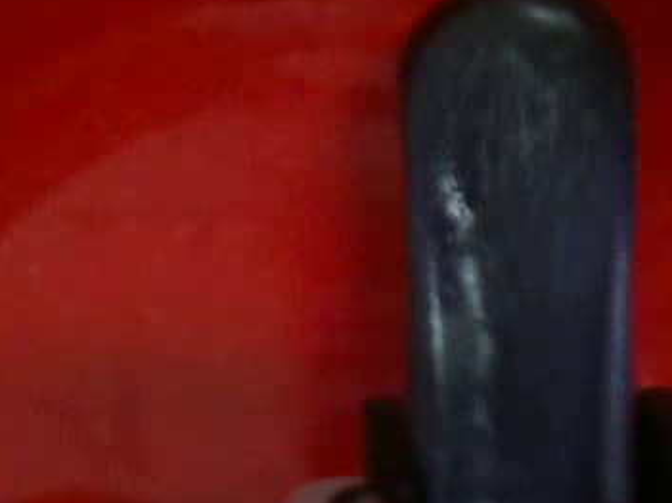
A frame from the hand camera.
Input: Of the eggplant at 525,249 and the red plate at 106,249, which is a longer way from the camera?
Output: The red plate
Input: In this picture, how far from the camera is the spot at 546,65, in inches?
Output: 6.8 in
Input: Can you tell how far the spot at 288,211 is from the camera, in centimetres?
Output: 22.1 cm
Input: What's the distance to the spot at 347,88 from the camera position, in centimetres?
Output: 21.9 cm
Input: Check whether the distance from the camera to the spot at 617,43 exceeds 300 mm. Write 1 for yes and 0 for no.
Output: 0
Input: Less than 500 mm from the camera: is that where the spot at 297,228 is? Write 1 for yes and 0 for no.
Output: 1
